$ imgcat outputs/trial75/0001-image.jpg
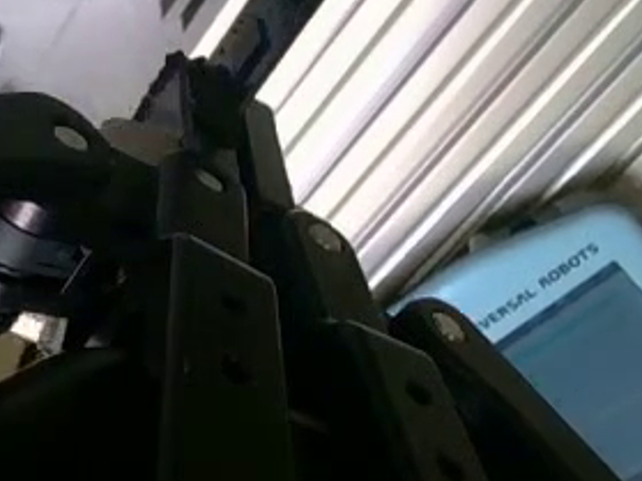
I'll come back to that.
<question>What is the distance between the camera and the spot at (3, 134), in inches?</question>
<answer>Approximately 3.9 inches.</answer>
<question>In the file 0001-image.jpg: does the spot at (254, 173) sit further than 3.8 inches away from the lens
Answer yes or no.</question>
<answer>Yes.</answer>
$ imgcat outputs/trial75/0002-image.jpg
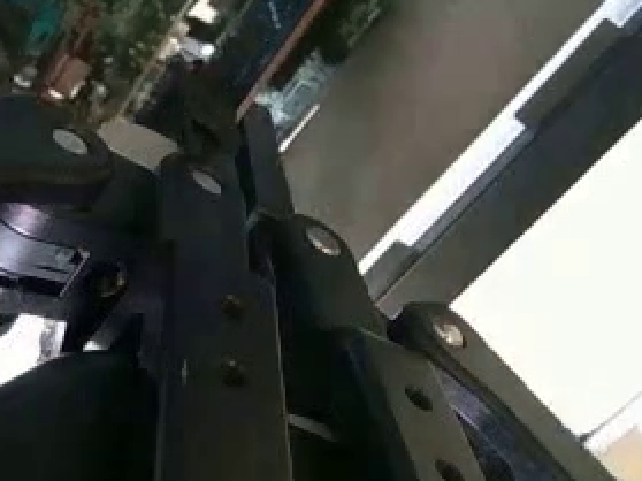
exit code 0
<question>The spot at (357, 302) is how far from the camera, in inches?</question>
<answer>Approximately 4.6 inches.</answer>
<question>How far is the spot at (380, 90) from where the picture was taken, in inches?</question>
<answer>Approximately 13.9 inches.</answer>
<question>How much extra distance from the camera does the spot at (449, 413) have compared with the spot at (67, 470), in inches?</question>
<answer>Approximately 0.9 inches.</answer>
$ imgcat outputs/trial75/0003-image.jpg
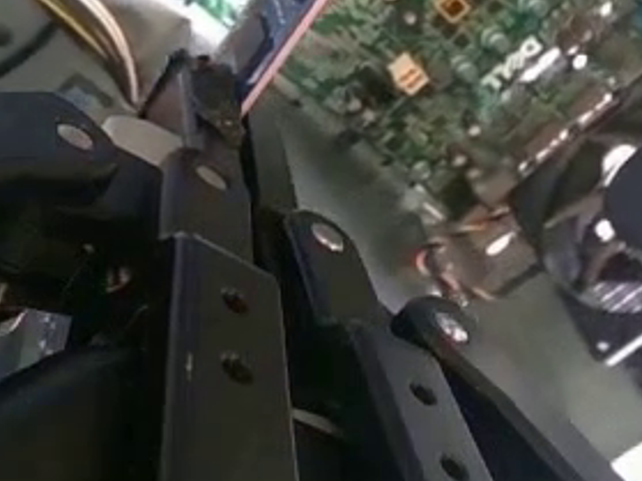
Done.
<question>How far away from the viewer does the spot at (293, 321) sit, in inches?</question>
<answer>Approximately 4.3 inches.</answer>
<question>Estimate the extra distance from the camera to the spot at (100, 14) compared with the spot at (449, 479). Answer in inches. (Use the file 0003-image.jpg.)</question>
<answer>Approximately 9.8 inches.</answer>
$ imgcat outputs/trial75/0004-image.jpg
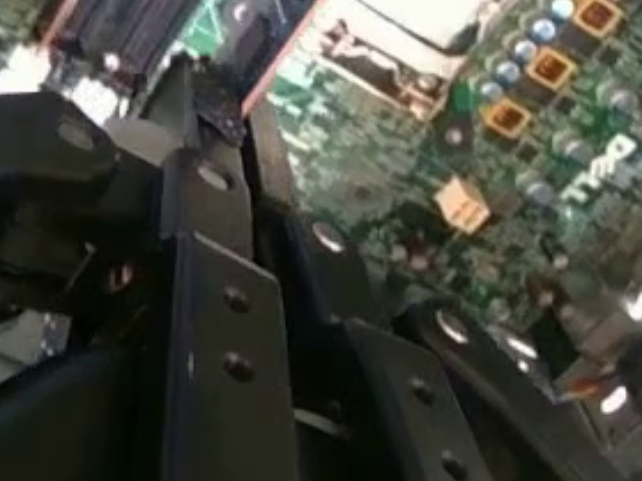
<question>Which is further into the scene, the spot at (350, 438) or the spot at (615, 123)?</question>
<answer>The spot at (615, 123).</answer>
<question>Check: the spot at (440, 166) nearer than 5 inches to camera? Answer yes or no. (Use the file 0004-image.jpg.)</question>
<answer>No.</answer>
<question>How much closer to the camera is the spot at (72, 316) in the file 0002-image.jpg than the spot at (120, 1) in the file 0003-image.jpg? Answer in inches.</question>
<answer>9.3 inches.</answer>
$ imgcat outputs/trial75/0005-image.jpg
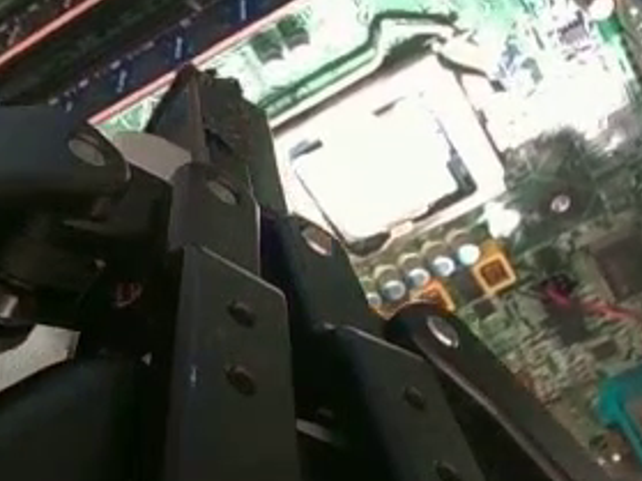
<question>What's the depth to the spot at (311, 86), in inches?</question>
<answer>Approximately 8.9 inches.</answer>
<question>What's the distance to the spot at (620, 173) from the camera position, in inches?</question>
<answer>Approximately 10.0 inches.</answer>
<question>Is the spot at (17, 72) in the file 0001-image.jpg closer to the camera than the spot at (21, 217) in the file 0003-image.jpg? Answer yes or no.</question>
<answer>No.</answer>
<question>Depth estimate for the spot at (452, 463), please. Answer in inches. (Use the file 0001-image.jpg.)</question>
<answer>Approximately 3.4 inches.</answer>
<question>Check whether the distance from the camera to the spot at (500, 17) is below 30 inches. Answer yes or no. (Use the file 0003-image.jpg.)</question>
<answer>Yes.</answer>
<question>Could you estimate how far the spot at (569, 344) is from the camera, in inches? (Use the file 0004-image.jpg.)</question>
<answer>Approximately 12.1 inches.</answer>
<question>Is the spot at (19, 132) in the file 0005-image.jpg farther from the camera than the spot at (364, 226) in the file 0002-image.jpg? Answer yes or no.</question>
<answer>No.</answer>
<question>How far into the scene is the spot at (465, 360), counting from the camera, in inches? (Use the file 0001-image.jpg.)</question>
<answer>Approximately 4.4 inches.</answer>
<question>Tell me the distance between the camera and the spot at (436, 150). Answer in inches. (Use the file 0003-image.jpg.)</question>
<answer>Approximately 15.7 inches.</answer>
